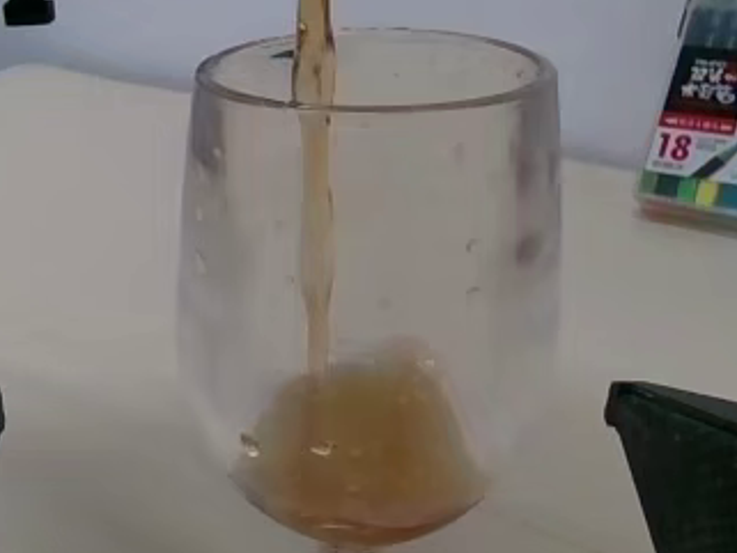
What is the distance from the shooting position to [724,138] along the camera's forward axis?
0.573 m

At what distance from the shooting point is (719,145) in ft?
1.879

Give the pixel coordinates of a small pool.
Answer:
(363,455)

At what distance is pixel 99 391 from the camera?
0.370 m

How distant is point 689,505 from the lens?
0.304 feet

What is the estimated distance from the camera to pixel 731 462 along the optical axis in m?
0.086
